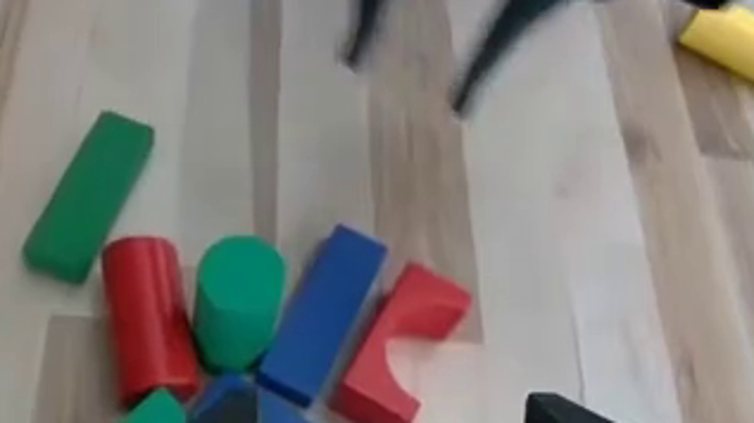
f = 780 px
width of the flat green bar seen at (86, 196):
0.025 metres
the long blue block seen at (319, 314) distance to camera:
0.305 metres
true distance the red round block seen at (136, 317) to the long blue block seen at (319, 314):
0.071 metres
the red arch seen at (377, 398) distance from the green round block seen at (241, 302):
0.063 metres
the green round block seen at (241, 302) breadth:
0.028 metres
